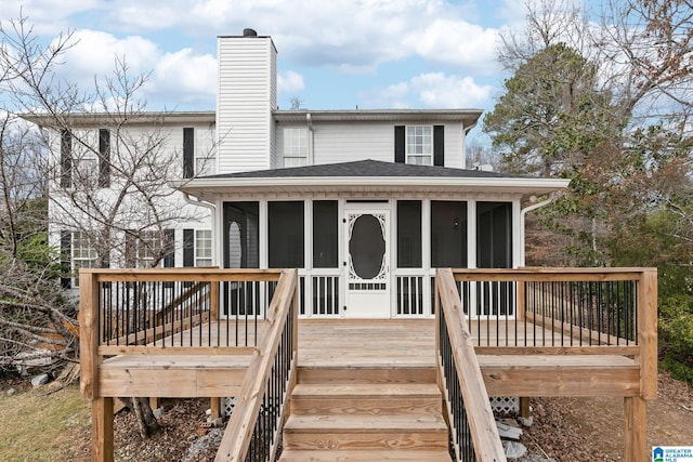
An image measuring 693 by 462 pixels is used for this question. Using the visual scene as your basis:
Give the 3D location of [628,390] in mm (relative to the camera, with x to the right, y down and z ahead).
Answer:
(2518, 1421, 3727)

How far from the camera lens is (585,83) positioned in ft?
41.8

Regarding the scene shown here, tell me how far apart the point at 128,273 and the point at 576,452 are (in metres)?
5.77

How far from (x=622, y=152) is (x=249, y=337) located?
9.50 metres

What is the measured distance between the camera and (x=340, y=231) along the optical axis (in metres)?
6.79

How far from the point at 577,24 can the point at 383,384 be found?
14.5m

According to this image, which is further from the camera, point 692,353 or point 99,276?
point 692,353

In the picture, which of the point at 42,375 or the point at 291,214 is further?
the point at 42,375

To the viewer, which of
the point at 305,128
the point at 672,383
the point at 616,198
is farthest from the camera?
the point at 305,128

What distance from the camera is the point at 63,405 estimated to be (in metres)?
7.23

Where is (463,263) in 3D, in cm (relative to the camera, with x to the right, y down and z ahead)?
(191, 53, 679)

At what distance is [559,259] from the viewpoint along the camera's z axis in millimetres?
14875

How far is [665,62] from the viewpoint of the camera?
831cm

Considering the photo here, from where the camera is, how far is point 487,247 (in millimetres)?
6848

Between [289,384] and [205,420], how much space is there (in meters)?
3.68

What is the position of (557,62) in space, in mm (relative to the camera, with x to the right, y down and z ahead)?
(7003, -5617, 13883)

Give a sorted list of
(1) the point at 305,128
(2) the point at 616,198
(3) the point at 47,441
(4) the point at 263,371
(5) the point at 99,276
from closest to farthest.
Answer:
1. (4) the point at 263,371
2. (5) the point at 99,276
3. (3) the point at 47,441
4. (2) the point at 616,198
5. (1) the point at 305,128

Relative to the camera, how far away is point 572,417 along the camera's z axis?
6465 millimetres

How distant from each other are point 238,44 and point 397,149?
530 cm

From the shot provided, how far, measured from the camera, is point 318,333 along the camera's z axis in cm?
546

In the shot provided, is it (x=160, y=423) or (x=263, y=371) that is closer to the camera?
(x=263, y=371)

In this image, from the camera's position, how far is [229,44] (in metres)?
11.6

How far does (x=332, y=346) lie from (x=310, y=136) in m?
8.15
